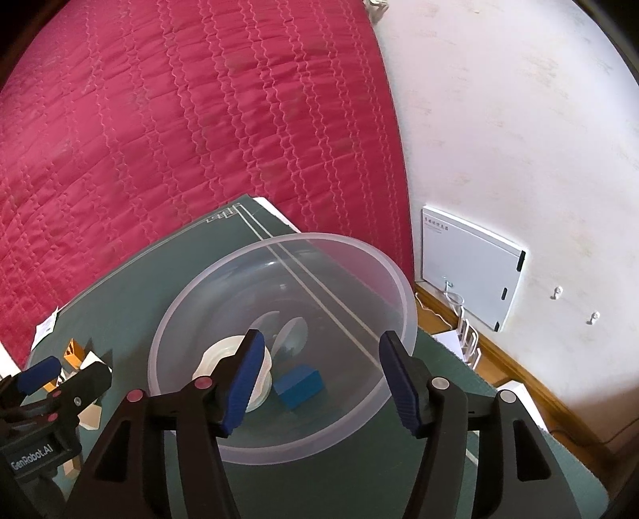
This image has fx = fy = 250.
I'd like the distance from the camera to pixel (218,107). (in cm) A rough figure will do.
44
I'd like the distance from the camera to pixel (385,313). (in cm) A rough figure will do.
20
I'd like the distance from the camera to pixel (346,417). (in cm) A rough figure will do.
11
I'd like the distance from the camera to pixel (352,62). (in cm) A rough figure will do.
51
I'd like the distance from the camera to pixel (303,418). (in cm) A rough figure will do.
14
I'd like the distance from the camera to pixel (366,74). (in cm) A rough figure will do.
54
